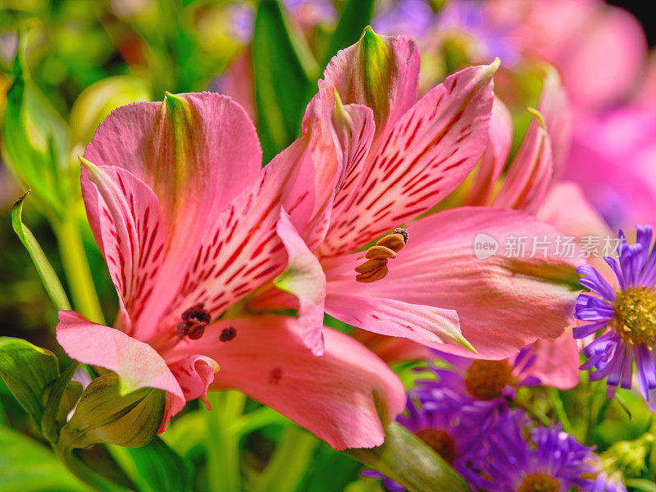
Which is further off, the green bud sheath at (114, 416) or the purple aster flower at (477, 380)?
The purple aster flower, by depth.
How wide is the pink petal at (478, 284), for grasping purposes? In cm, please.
Probably around 2.3 cm.
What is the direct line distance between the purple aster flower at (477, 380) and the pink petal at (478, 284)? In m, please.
Just about 0.027 m.
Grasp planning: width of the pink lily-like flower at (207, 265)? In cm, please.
I'd say 5.1 cm.
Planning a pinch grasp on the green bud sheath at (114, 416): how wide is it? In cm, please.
Maybe 1.0 cm.
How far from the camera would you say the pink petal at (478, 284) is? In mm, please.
155 mm from the camera.
